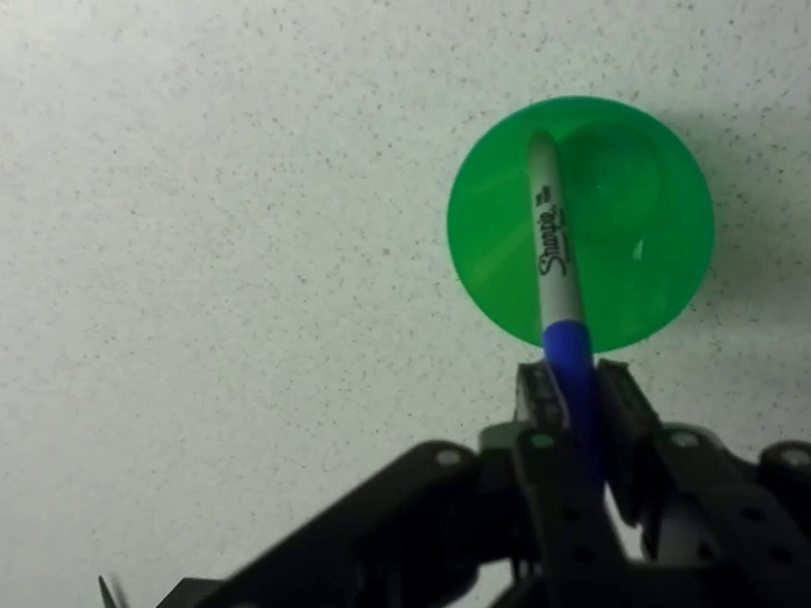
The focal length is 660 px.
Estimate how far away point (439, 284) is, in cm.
30.7
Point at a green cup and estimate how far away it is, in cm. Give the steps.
Location: (641, 224)
Edges: (448, 209), (713, 237)
Size in the image = √((713 − 448)² + (237 − 209)²) = 266 px
Real size ≈ 8.0 cm
Depth = focal length × real size / size in the image = 660 × 8.0 / 266 = 19.8 cm
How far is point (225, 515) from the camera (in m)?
0.422
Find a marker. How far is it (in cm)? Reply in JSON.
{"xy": [560, 299], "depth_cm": 17.7}
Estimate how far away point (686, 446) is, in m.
0.127
